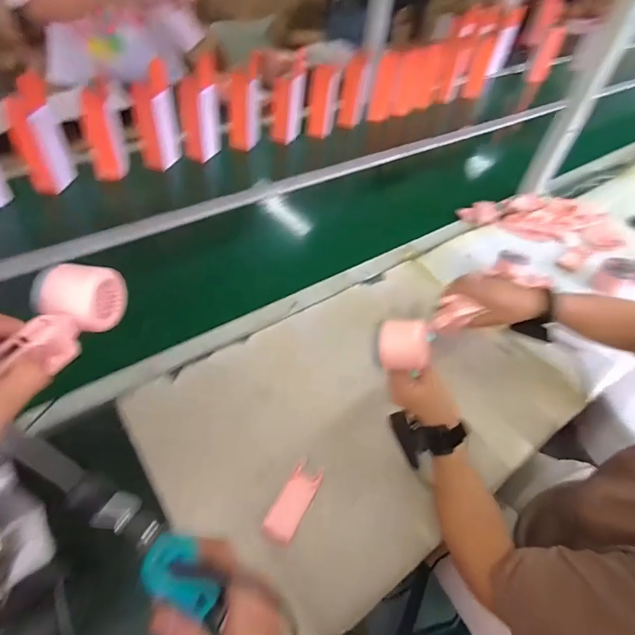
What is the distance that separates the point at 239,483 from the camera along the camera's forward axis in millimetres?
583

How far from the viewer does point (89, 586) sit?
45.7 cm

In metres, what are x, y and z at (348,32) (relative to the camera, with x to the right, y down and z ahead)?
(0.125, -1.167, 1.643)

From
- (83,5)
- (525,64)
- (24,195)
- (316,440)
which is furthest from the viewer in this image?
(525,64)

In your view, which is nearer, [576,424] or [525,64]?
[576,424]

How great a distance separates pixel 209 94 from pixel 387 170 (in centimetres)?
68.3

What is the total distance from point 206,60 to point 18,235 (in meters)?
0.578

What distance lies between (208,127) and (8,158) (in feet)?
1.400

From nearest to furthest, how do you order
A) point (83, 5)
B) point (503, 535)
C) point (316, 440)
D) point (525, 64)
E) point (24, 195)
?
point (503, 535)
point (316, 440)
point (24, 195)
point (83, 5)
point (525, 64)

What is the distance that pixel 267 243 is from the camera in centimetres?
129.4

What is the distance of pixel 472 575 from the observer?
1.595ft

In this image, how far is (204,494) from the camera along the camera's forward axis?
557 mm

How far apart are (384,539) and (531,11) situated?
195.8 cm

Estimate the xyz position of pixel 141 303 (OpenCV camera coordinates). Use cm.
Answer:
(-31.6, -2.6, 73.0)

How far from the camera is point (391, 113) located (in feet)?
4.236

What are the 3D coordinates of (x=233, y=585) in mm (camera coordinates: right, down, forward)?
(-61, 194, 306)

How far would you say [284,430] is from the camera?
628 mm

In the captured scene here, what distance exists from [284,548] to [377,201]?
4.020 feet

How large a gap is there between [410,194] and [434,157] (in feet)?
0.529

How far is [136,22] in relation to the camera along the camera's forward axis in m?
1.070

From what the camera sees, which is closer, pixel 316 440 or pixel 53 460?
pixel 53 460

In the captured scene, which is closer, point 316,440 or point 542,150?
point 316,440

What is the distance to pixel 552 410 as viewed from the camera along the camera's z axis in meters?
0.652
